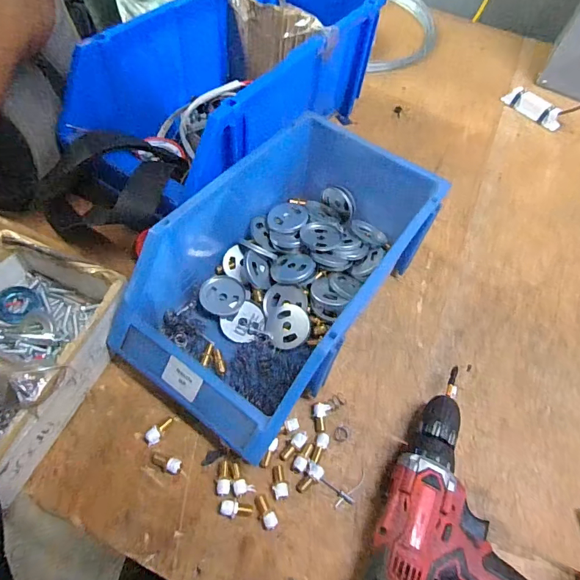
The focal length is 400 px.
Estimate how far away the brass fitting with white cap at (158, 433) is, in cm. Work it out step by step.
Opposite edges: (145, 442), (173, 419)
Real span ≈ 3.5 cm
Span in pixels = √((173 - 145)² + (442 - 419)²) = 36 px
Distance = focal length · real span / span in pixels = 400 · 3.5 / 36 = 38.9 cm
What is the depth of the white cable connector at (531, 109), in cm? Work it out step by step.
Opposite edges: (505, 94), (560, 126)
Real span ≈ 11.8 cm
Span in pixels = √((560 - 505)² + (126 - 94)²) = 64 px
Distance = focal length · real span / span in pixels = 400 · 11.8 / 64 = 73.8 cm
